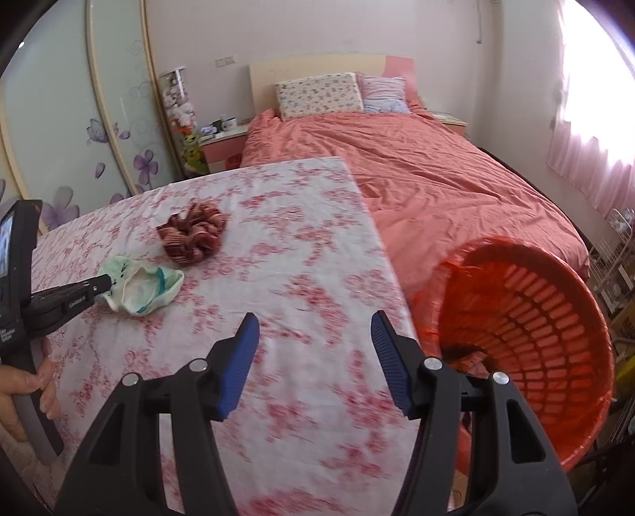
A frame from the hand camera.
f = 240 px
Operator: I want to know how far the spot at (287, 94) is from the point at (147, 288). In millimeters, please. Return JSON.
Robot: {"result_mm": 1907}
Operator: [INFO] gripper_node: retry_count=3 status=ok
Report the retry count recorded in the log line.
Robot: The retry count is 3.
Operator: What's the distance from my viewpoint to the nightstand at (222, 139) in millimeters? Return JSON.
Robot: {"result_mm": 1646}
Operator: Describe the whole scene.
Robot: This is a bedroom with a made bed against the back wall and a bright curtained window on the right. In front is a surface covered in a floral cloth with two small crumpled fabric items on it, next to an orange-red plastic basket. Dark gripper jaws reach in from the bottom, and a hand holds another gripper device at the left.
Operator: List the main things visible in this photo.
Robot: Bed, pillows, basket, table, crumpled cloths, wardrobe, nightstands, curtain, grippers
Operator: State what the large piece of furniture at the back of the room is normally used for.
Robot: Sleeping
